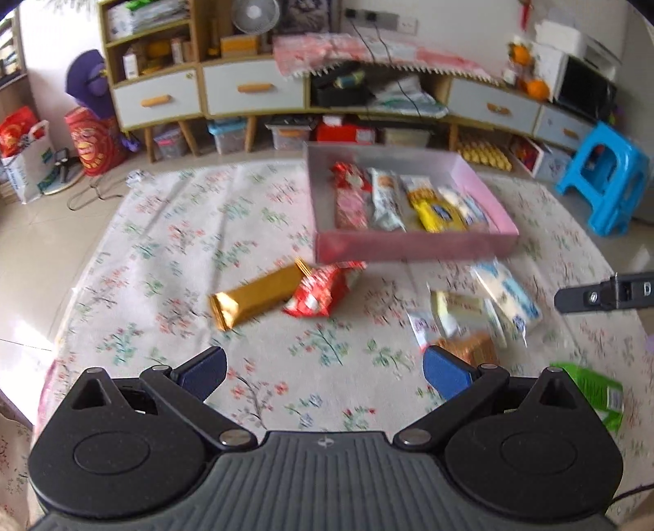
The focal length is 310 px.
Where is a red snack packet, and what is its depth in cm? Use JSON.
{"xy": [321, 290], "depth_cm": 26.8}
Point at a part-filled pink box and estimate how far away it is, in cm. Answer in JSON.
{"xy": [446, 168], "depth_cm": 45.3}
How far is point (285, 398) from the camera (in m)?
0.229
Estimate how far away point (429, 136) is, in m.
1.132
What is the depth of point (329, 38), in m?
0.860
